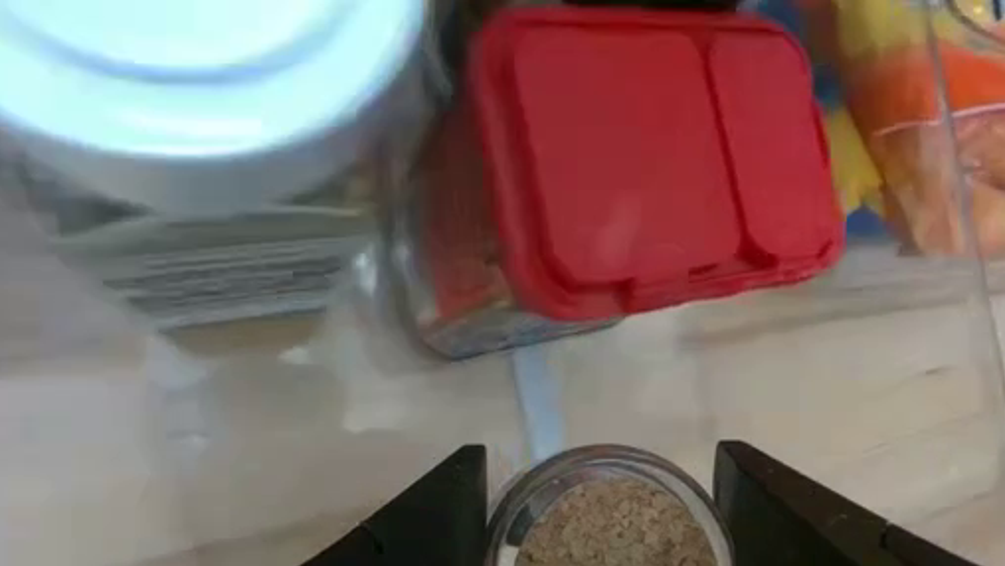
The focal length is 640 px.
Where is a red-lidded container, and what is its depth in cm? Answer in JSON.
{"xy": [645, 147], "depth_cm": 9.8}
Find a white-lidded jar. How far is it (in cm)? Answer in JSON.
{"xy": [163, 80], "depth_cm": 4.9}
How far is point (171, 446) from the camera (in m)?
0.144
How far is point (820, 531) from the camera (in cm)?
7.3
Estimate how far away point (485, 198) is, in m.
0.094
